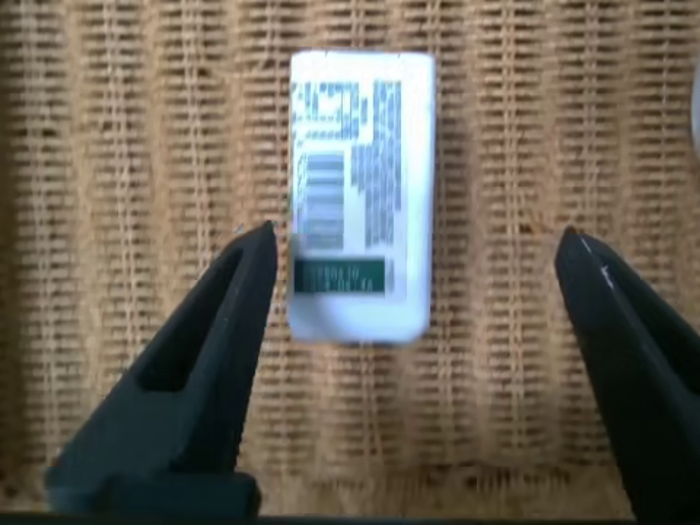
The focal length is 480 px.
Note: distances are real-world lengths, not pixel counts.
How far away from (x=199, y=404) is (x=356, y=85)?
0.307 ft

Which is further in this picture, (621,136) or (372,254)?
(621,136)

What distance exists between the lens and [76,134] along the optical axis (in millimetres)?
180

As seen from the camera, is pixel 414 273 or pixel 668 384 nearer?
pixel 668 384

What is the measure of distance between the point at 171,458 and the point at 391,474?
0.13 metres

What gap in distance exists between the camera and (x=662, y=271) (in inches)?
6.84

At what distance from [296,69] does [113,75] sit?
0.09 m

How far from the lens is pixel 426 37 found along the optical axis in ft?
0.57

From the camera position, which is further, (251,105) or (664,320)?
(251,105)

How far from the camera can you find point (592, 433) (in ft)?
0.58

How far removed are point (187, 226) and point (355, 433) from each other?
0.329 feet

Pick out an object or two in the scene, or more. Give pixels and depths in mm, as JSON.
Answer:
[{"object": "white juice carton", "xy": [360, 190], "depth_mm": 132}]

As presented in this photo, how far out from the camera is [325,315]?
0.438ft

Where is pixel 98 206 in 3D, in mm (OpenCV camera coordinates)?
(-93, -21, 181)

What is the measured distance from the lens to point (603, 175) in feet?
0.57

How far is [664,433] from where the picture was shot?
7.5cm

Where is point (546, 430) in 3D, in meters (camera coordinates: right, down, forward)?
(0.076, 0.065, 0.177)

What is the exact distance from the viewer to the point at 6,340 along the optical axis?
183 millimetres
